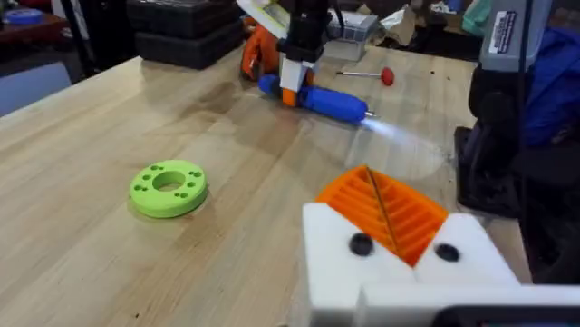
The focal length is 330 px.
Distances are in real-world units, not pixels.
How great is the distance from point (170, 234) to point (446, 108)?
55.0 centimetres

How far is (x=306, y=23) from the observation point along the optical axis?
1.586 ft

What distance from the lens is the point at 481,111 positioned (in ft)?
1.326

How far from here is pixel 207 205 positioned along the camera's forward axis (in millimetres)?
398

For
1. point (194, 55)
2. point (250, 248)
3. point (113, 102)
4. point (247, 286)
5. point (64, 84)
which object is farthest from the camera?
point (64, 84)

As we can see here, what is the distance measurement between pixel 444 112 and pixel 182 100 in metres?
0.494

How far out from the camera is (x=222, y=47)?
30.64 inches

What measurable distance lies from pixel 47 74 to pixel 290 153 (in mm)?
1260

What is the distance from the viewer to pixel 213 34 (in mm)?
736

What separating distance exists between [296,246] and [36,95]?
1365mm

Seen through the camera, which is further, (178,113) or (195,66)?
(195,66)

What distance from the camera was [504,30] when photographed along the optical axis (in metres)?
0.365

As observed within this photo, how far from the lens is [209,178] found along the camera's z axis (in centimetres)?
43.8

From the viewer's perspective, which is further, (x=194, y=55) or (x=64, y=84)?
(x=64, y=84)

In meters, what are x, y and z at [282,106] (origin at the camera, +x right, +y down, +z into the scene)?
(-0.009, -0.111, 0.612)

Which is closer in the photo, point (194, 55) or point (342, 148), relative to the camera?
point (342, 148)

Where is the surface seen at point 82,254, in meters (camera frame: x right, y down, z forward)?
(-0.207, 0.089, 0.334)

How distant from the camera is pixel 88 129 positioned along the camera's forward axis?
1.700 ft

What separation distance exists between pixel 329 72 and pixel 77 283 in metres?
0.627

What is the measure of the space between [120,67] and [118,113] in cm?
21.3

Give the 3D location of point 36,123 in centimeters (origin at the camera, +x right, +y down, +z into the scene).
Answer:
(-40.0, -6.9, 52.6)

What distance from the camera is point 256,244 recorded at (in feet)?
1.168

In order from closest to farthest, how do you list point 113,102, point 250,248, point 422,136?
1. point 250,248
2. point 422,136
3. point 113,102
